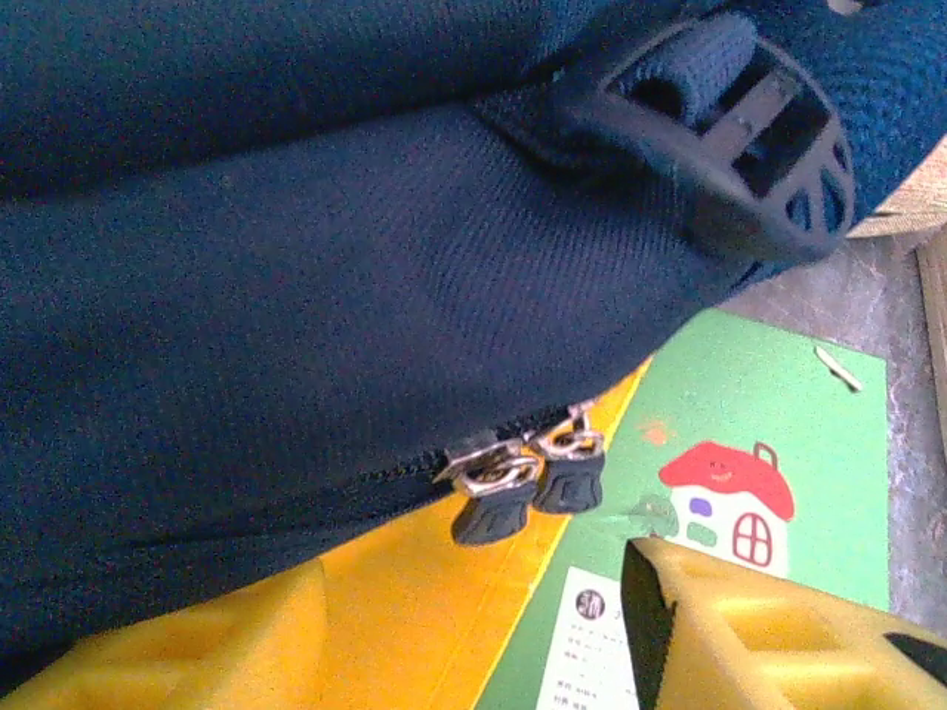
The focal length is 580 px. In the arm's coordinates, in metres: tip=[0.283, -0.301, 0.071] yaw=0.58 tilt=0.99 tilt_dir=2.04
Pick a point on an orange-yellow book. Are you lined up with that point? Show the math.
Orange-yellow book: pixel (401, 623)
Going straight down, the gripper lands at: (448, 606)
Offset right in the picture ≈ -0.011 m
Offset up in the picture ≈ -0.004 m
Picture right, in the arm's axes = (cos(yaw), sin(yaw)) = (cos(0.58), sin(0.58)) = (0.836, 0.548)
Picture up, in the arm's axes = (-sin(yaw), cos(yaw)) = (-0.548, 0.836)
Move = offset right × picture right + offset up × picture up = -0.011 × (0.836, 0.548) + (-0.004) × (-0.548, 0.836) = (-0.007, -0.009) m
Target = tip + move = (0.283, -0.301) + (-0.007, -0.009) = (0.276, -0.310) m
Distance to move = √((-0.007)² + (-0.009)²) = 0.011 m
Lined up (within 0.02 m)? 0.011 < 0.02, so yes
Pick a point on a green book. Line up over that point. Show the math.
Green book: pixel (770, 416)
Going straight down, the gripper lands at: (448, 606)
Offset right in the picture ≈ 0.088 m
Offset up in the picture ≈ 0.049 m
Picture right, in the arm's axes = (cos(yaw), sin(yaw)) = (cos(0.58), sin(0.58)) = (0.836, 0.548)
Picture up, in the arm's axes = (-sin(yaw), cos(yaw)) = (-0.548, 0.836)
Move = offset right × picture right + offset up × picture up = 0.088 × (0.836, 0.548) + 0.049 × (-0.548, 0.836) = (0.047, 0.089) m
Target = tip + move = (0.283, -0.301) + (0.047, 0.089) = (0.330, -0.212) m
Distance to move = √(0.047² + 0.089²) = 0.101 m
Lined up before the move (within 0.02 m)? 0.101 ≥ 0.02, so no
